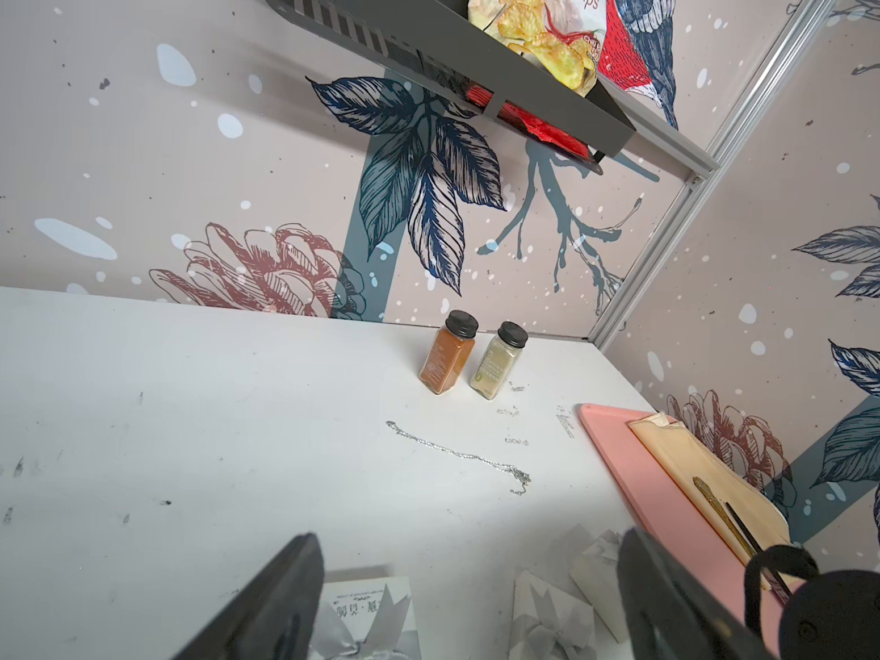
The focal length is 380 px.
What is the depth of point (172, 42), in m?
0.365
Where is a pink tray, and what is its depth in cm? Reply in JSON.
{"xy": [662, 507], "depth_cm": 54.1}
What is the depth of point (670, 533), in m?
0.507
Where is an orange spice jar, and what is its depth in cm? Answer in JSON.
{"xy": [454, 342], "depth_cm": 49.4}
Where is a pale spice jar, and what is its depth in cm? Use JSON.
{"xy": [503, 351], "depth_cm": 53.5}
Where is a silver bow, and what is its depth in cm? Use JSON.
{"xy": [548, 637], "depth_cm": 31.5}
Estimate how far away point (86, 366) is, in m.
0.356
